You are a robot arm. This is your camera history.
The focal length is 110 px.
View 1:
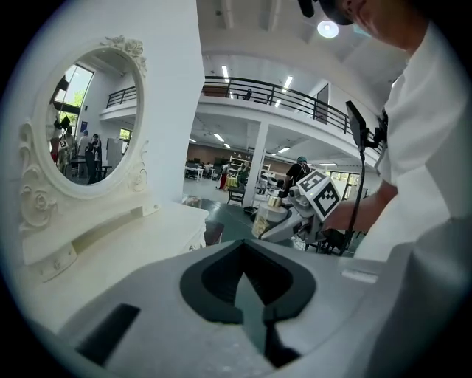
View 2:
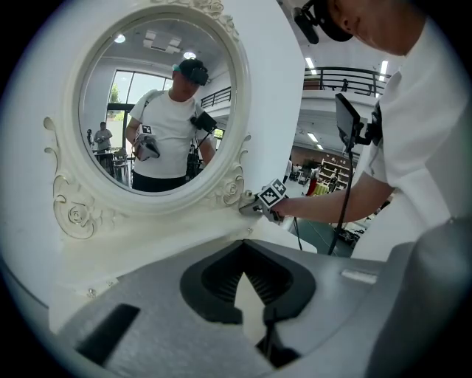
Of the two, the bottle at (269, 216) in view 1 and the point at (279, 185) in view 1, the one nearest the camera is the bottle at (269, 216) in view 1.
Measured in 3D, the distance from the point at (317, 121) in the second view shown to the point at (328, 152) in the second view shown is 2.10 m.
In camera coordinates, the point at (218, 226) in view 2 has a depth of 0.40 m.
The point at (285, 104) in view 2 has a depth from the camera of 0.57 m.
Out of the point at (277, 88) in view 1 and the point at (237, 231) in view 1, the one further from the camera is the point at (277, 88) in view 1.
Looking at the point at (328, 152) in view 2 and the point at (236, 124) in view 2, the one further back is the point at (328, 152) in view 2.
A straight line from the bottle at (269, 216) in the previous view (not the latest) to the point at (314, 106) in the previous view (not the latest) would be 4.34 m long.
